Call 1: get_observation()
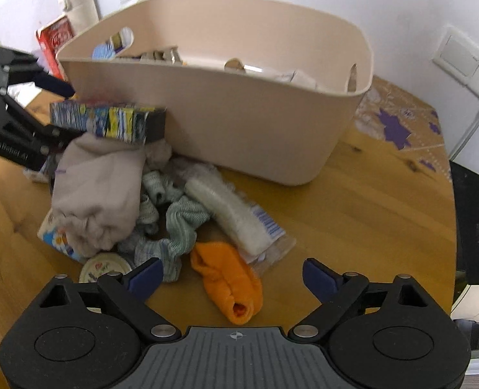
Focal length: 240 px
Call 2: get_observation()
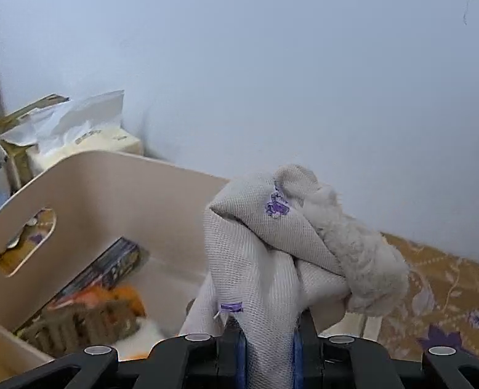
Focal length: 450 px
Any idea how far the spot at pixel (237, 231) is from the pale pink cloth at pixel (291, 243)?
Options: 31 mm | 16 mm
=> 16 mm
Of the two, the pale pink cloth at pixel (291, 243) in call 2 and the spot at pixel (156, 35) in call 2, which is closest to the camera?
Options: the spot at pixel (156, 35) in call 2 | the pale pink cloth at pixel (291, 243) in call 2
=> the pale pink cloth at pixel (291, 243) in call 2
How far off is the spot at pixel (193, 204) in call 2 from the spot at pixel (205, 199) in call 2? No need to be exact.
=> 14 mm
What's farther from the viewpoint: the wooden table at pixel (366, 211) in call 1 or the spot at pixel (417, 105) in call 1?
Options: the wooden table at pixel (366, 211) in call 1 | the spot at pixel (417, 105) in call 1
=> the spot at pixel (417, 105) in call 1
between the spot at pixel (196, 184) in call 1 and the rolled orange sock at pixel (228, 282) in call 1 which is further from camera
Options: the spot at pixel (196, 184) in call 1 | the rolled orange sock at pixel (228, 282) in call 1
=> the spot at pixel (196, 184) in call 1
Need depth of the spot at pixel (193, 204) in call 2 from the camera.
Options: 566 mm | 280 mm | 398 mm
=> 398 mm
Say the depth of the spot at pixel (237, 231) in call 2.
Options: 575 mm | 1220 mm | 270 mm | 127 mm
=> 127 mm
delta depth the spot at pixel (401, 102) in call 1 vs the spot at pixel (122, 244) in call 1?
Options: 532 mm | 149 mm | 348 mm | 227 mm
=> 149 mm
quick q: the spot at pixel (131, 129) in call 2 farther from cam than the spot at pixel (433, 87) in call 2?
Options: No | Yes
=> Yes
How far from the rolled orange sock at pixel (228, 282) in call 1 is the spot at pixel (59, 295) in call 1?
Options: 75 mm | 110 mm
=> 110 mm
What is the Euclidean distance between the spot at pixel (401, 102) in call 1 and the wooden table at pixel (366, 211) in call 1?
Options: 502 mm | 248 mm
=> 248 mm
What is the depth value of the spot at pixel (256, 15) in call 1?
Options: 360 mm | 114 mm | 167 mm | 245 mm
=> 245 mm
